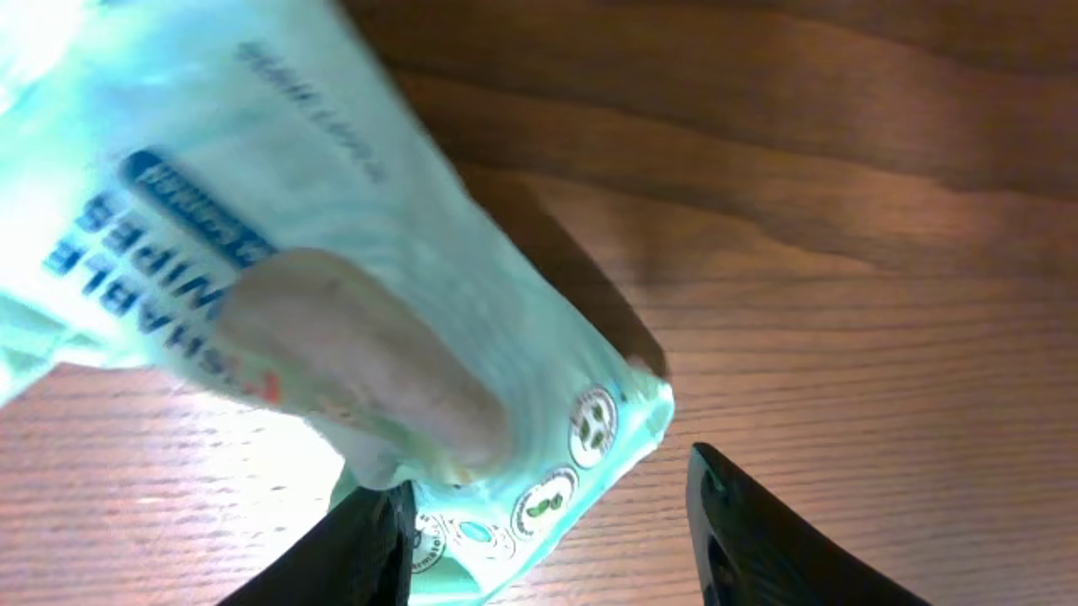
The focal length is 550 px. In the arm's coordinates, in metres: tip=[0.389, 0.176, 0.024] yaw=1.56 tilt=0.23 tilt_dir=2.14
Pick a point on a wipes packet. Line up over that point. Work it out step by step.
Wipes packet: pixel (253, 244)
Going straight down, the gripper lands at: (525, 475)
Gap right in the image ≈ -0.040 m
Gap up in the image ≈ 0.046 m
Image right, in the arm's axes = (cos(yaw), sin(yaw)) = (cos(1.56), sin(1.56)) = (0.011, 1.000)
Image up, in the arm's axes = (-sin(yaw), cos(yaw)) = (-1.000, 0.011)
Move = gap right × image right + gap up × image up = -0.040 × (0.011, 1.000) + 0.046 × (-1.000, 0.011) = (-0.046, -0.039) m
New position = tip + move = (0.389, 0.176) + (-0.046, -0.039) = (0.343, 0.137) m
Distance to move = √((-0.046)² + (-0.039)²) = 0.060 m
Lined up before moving (within 0.02 m)? 0.060 ≥ 0.02, so no
